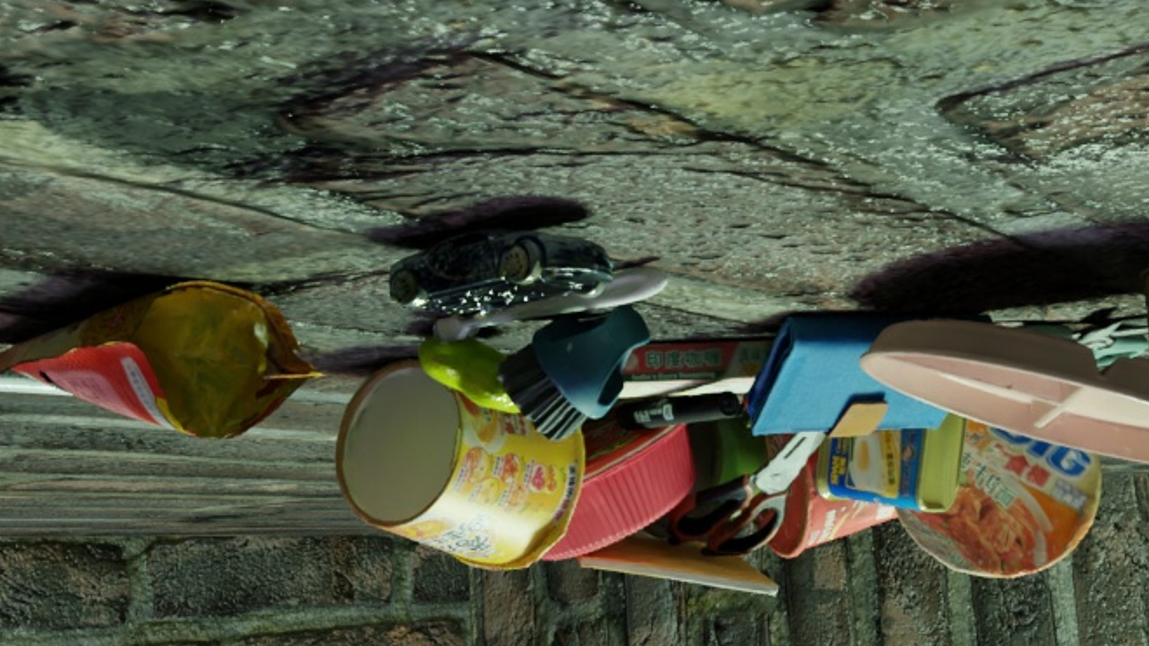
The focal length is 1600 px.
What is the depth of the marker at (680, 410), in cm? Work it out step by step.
Opposite edges: (616, 417), (744, 404)
Actual size across the line of sight ≈ 8.4 cm
Apparent size = sqrt((744 - 616)^2 + (417 - 404)^2) = 129 px
Distance = focal length * actual size / apparent size = 1600 * 8.4 / 129 = 104.2 cm
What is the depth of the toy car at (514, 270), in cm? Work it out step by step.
Opposite edges: (389, 292), (606, 251)
Actual size across the line of sight ≈ 9.3 cm
Apparent size = sqrt((606 - 389)^2 + (292 - 251)^2) = 221 px
Distance = focal length * actual size / apparent size = 1600 * 9.3 / 221 = 67.3 cm
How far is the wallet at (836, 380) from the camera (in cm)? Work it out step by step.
Opposite edges: (749, 420), (947, 412)
Actual size across the line of sight ≈ 12.2 cm
Apparent size = sqrt((947 - 749)^2 + (420 - 412)^2) = 198 px
Distance = focal length * actual size / apparent size = 1600 * 12.2 / 198 = 98.6 cm
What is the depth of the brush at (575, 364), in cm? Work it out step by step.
Opposite edges: (523, 415), (638, 312)
Actual size across the line of sight ≈ 8.1 cm
Apparent size = sqrt((638 - 523)^2 + (415 - 312)^2) = 154 px
Distance = focal length * actual size / apparent size = 1600 * 8.1 / 154 = 84.2 cm
